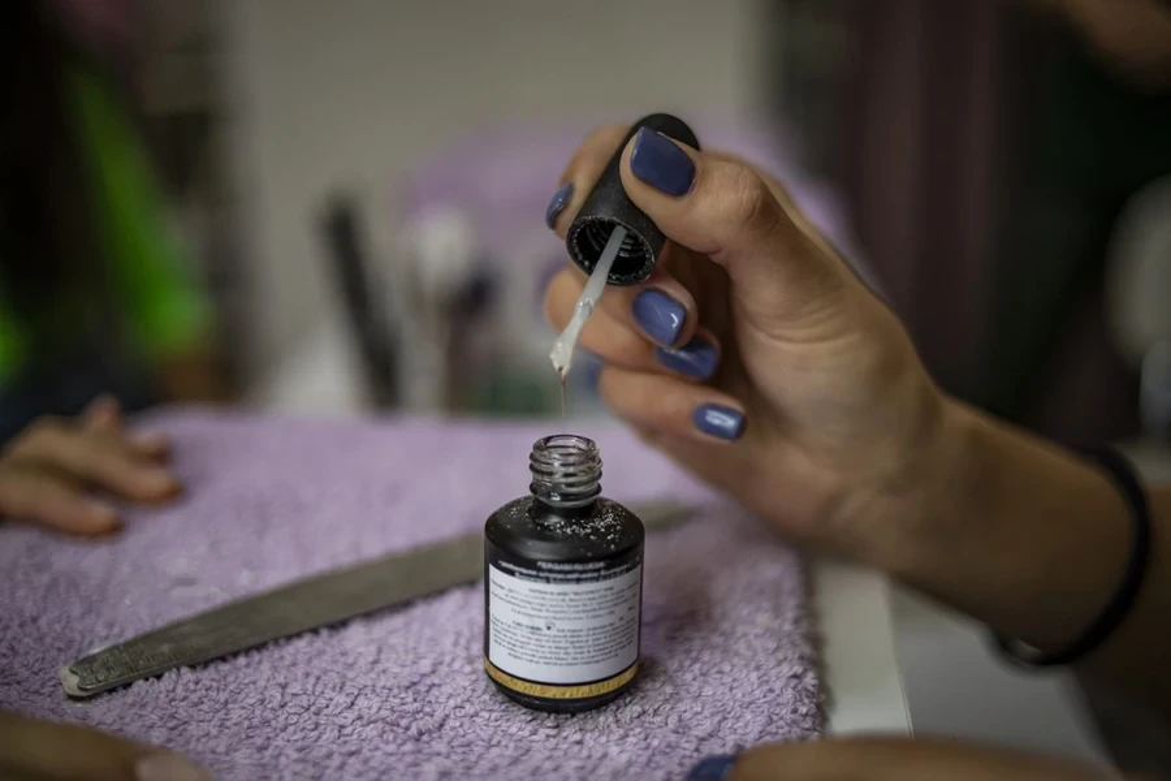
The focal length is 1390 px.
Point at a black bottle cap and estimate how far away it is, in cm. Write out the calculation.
Location: (622, 214)
Endpoints: (606, 280), (661, 115)
Size in the image = √((661 − 606)² + (280 − 115)²) = 174 px
Actual size ≈ 3.8 cm
Distance from the camera = focal length × actual size ÷ size in the image = 1390 × 3.8 ÷ 174 = 30.4 cm
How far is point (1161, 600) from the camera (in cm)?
36.3
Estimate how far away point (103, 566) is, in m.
0.338
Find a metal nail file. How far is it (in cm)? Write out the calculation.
Location: (305, 607)
Endpoints: (60, 674), (685, 508)
Size in the image = √((685 − 60)² + (674 − 508)²) = 647 px
Actual size ≈ 14.4 cm
Distance from the camera = focal length × actual size ÷ size in the image = 1390 × 14.4 ÷ 647 = 30.9 cm
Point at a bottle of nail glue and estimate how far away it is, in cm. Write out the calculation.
Location: (562, 586)
Endpoints: (560, 711), (565, 435)
Size in the image = √((565 − 560)² + (711 − 435)²) = 276 px
Actual size ≈ 5.5 cm
Distance from the camera = focal length × actual size ÷ size in the image = 1390 × 5.5 ÷ 276 = 27.7 cm
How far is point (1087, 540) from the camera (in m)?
0.359
